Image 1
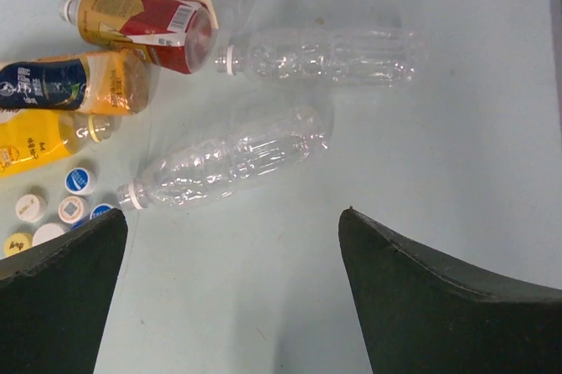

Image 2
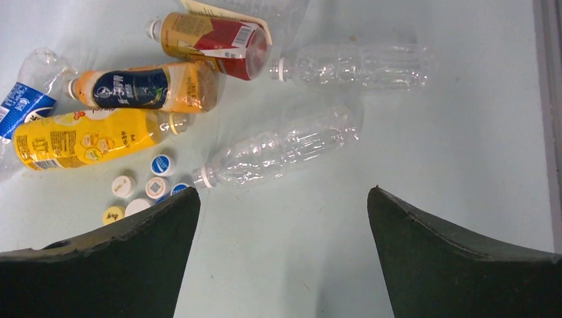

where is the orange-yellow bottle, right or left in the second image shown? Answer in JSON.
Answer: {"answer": "left"}
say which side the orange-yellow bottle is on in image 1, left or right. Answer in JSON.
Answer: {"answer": "left"}
